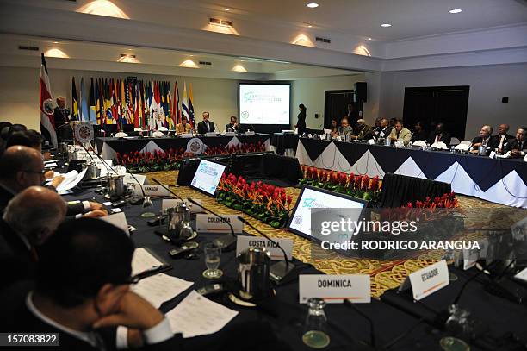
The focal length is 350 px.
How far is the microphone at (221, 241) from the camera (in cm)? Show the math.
Edges: (190, 198), (223, 251)
True size parallel to the image plane ≈ 35.5 cm
Size in pixels = √((223 − 190)² + (251 − 198)²) = 62 px
Depth = focal length × true size / size in pixels = 350 × 35.5 / 62 = 200.4 cm
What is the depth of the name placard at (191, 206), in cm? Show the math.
Edges: (161, 209), (203, 210)
True size parallel to the image plane ≈ 29.0 cm
Size in pixels = √((203 − 161)² + (210 − 209)²) = 42 px
Depth = focal length × true size / size in pixels = 350 × 29.0 / 42 = 241.7 cm
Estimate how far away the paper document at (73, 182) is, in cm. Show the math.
Edges: (87, 167), (64, 194)
True size parallel to the image plane ≈ 31.5 cm
Size in pixels = √((87 − 64)² + (194 − 167)²) = 35 px
Depth = focal length × true size / size in pixels = 350 × 31.5 / 35 = 315.0 cm
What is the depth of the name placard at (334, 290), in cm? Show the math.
Edges: (298, 289), (371, 288)
True size parallel to the image plane ≈ 28.9 cm
Size in pixels = √((371 − 298)² + (289 − 288)²) = 73 px
Depth = focal length × true size / size in pixels = 350 × 28.9 / 73 = 138.6 cm
